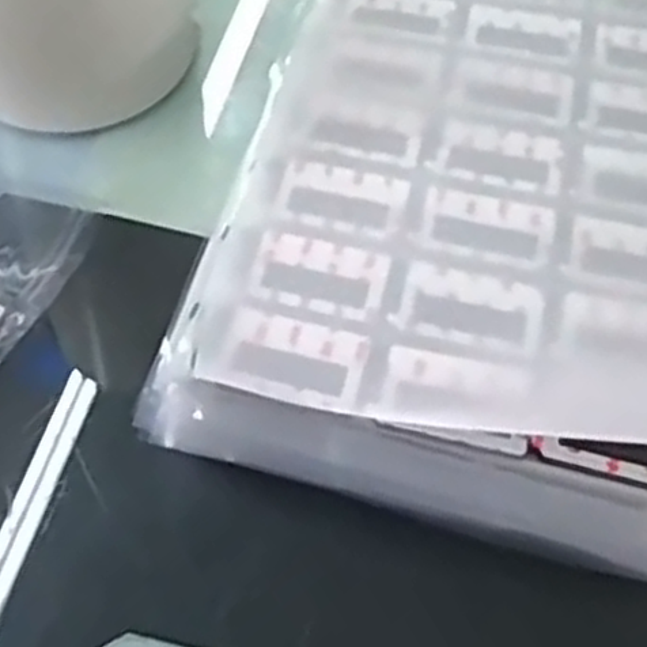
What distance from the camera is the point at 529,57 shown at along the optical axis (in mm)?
459

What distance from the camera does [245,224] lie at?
407 mm

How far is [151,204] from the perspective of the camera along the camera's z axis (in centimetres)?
47.2

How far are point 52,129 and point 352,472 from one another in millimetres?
249

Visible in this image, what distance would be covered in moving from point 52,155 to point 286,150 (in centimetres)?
14.3

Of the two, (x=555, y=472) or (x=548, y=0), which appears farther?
(x=548, y=0)

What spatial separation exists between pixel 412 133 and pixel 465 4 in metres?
0.09

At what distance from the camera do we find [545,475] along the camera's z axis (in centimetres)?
35.9

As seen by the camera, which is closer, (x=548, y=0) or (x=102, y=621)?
(x=102, y=621)

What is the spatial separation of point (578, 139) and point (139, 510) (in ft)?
0.81

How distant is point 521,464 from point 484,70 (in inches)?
7.61

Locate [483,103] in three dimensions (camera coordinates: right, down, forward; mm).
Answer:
(72, -100, 442)

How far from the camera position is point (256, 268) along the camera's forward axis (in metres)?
0.39

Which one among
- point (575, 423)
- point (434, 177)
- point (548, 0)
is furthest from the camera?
point (548, 0)

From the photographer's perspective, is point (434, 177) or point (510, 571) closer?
point (510, 571)

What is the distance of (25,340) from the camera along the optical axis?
0.44 metres

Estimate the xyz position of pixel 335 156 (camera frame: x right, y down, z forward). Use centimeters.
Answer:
(0.5, -7.3, 42.4)

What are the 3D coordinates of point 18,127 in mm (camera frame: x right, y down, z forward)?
(-161, -103, 496)

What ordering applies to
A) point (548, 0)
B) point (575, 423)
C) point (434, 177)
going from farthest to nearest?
1. point (548, 0)
2. point (434, 177)
3. point (575, 423)

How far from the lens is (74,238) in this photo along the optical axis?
46.2cm

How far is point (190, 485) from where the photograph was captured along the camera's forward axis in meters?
0.39

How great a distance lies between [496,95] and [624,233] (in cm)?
8.9

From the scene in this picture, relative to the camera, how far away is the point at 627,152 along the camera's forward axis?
1.410 feet
